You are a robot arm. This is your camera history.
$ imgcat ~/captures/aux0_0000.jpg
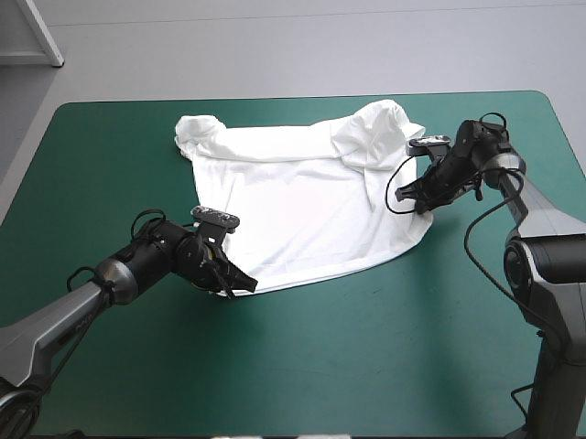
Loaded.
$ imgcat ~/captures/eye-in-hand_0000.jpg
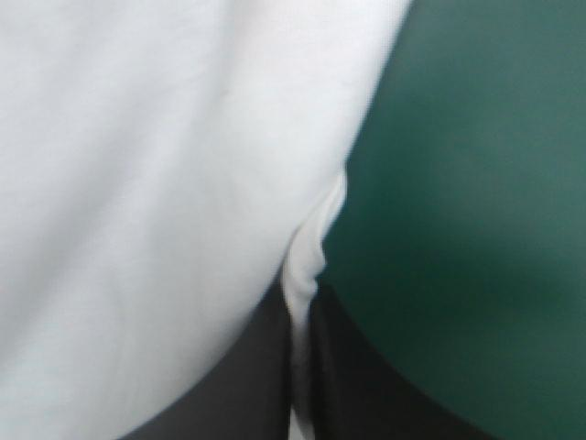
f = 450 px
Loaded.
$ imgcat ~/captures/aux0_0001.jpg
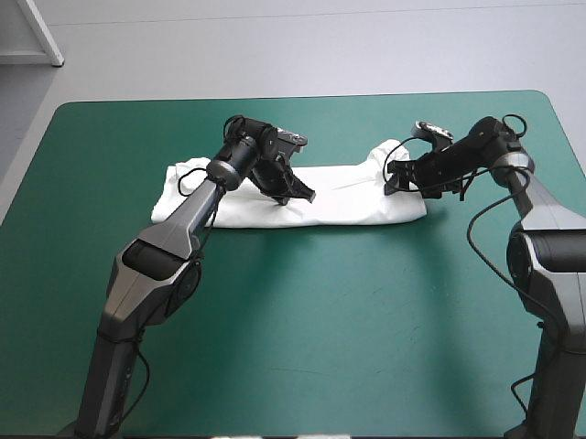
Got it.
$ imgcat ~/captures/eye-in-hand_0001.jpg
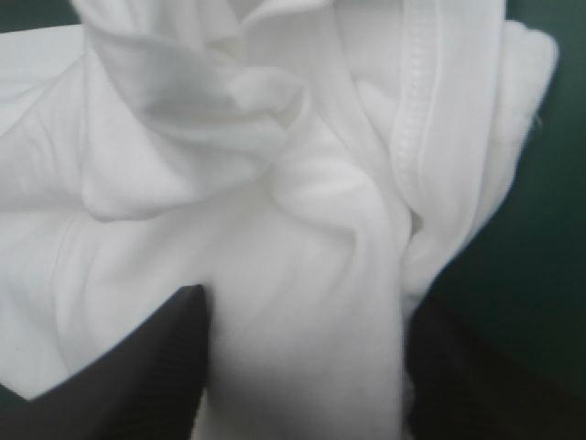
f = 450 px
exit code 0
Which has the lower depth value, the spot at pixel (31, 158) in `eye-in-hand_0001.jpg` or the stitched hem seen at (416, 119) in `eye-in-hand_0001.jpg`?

Pretty sure it's the stitched hem seen at (416, 119) in `eye-in-hand_0001.jpg`.

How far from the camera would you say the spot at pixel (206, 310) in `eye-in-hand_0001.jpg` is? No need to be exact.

I'd say 0.12 meters.

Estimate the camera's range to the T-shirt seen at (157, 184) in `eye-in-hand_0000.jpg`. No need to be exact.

That's 0.13 meters.

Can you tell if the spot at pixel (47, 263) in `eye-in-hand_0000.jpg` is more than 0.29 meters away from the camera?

no

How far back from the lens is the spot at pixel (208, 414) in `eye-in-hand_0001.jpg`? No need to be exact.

About 0.13 meters.

